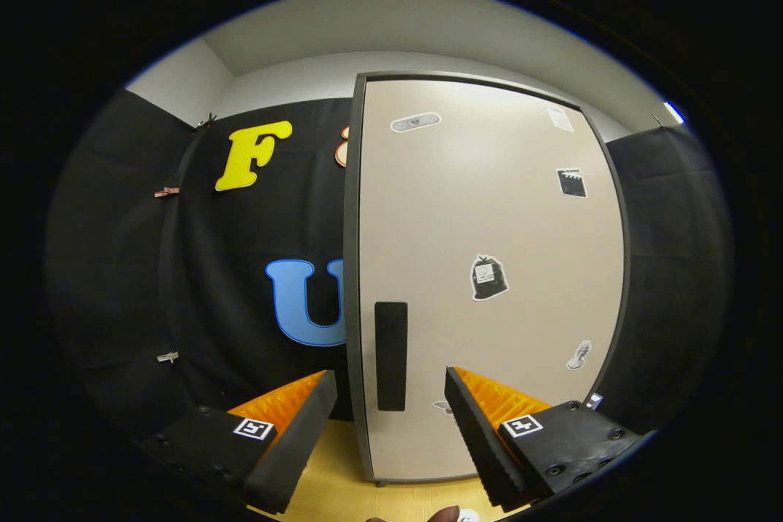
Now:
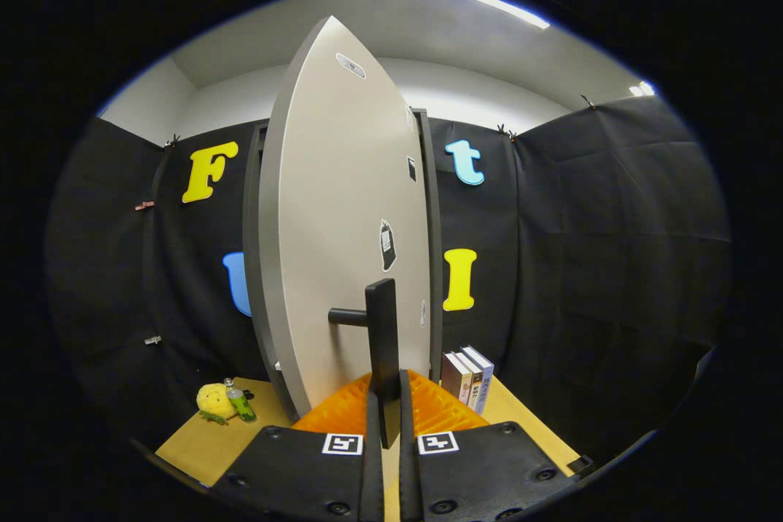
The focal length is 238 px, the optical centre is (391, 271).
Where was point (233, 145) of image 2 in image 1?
[285, 125]
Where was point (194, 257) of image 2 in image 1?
[227, 259]
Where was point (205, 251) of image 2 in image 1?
[241, 253]
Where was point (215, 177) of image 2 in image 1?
[261, 161]
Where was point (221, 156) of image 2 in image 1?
[269, 137]
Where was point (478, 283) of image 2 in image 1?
hidden
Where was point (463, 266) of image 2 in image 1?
hidden
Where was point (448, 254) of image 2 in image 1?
hidden
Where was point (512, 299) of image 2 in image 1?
hidden
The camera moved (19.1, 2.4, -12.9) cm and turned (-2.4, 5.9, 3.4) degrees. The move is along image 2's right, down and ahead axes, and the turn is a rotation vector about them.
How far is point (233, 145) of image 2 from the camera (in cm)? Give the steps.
Match in image 1: (285, 125)
Lens distortion: too large to triangulate
Depth by eye: about 68.9 cm
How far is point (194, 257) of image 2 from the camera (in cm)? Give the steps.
Match in image 1: (227, 259)
Lens distortion: too large to triangulate
Depth by eye: about 70.2 cm
